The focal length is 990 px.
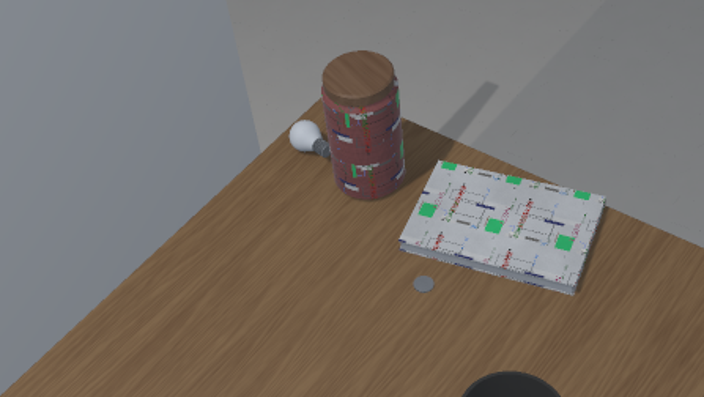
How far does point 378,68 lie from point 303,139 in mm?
159

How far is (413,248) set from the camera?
101.8 cm

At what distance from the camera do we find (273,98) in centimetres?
226.4

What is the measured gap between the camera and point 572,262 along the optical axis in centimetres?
97.9

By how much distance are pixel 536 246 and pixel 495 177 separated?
0.334 ft

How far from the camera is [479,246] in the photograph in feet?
3.29

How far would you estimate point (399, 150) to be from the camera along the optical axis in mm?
1048

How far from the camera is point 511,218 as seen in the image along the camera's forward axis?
1023 mm

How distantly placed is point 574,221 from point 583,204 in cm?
2.5

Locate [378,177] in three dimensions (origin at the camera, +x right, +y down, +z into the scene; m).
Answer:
(0.028, -0.022, 1.049)

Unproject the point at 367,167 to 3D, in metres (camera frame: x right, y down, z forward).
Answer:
(0.016, -0.032, 1.036)

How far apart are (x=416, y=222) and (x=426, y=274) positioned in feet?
0.19

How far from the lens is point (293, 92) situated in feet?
7.45

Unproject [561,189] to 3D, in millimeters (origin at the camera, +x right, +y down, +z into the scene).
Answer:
(214, -9, 1043)

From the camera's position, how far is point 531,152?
207.0cm

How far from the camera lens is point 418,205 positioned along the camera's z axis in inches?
41.21
